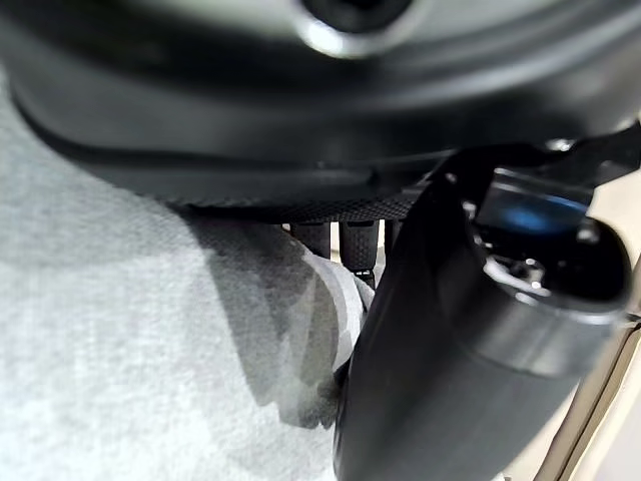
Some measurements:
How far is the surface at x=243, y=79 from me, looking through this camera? 5 cm
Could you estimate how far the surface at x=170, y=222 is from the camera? 6 cm
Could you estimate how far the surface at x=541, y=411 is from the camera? 7 cm
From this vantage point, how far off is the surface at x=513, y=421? 7 cm
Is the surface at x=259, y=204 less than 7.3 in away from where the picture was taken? Yes
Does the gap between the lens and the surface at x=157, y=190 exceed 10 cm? No
